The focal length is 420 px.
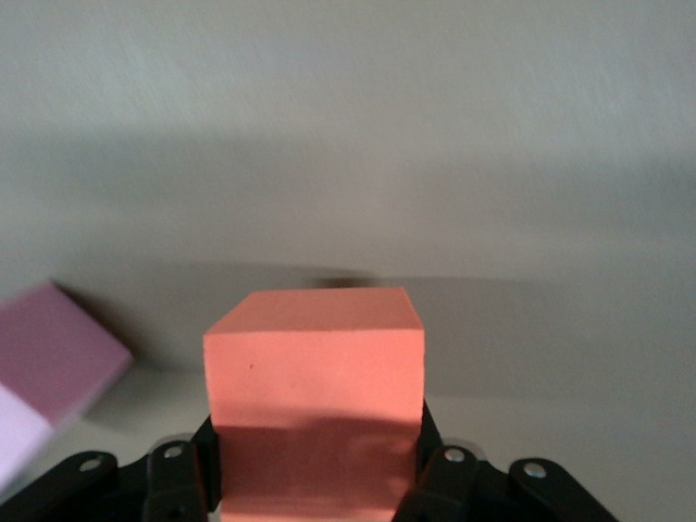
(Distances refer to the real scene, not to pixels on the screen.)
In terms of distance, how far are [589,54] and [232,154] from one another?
155 mm

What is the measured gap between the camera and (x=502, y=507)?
0.103 m

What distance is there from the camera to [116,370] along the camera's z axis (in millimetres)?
218

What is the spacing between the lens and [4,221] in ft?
0.693

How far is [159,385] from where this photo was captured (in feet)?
0.760

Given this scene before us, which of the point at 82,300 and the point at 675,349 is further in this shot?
the point at 82,300

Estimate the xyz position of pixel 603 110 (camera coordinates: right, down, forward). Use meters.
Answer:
(0.103, -0.064, 0.172)

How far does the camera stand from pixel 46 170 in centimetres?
20.1

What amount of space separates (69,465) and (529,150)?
0.627 feet

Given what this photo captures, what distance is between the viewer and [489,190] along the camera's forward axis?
18.5cm

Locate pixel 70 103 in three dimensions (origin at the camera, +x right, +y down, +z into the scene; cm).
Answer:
(-12.8, -7.4, 19.1)

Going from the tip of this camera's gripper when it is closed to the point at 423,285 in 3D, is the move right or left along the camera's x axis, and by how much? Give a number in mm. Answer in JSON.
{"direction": "right", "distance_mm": 45}

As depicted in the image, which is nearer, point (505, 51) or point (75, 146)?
point (505, 51)

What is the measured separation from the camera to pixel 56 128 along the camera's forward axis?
0.639ft

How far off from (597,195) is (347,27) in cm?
12.8

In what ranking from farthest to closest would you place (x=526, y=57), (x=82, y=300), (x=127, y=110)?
(x=82, y=300) → (x=127, y=110) → (x=526, y=57)

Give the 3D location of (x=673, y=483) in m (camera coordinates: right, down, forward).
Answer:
(0.169, 0.114, 0.220)

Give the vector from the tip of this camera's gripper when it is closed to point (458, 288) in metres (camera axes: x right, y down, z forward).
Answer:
(0.061, -0.051, 0.036)

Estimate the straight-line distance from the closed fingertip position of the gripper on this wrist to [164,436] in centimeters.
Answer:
12.9

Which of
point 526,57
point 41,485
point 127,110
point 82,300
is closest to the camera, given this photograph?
point 41,485

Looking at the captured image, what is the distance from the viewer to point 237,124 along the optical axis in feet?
0.612

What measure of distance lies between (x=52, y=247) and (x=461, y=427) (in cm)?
23.1

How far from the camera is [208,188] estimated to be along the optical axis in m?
0.197

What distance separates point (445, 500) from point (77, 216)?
0.686 ft

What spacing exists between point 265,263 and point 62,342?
107mm

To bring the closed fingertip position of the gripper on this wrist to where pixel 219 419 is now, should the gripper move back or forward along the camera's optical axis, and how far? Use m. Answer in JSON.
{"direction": "back", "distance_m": 0.044}
